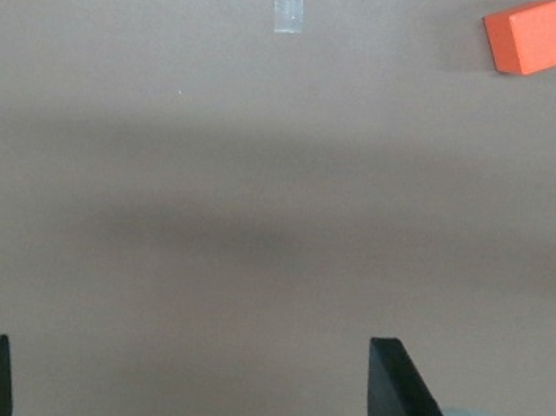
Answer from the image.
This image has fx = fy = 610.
To touch the orange cube seen at (533, 36), the robot must shift its gripper 24.7 centimeters right, 10.1 centimeters up and 31.9 centimeters forward.
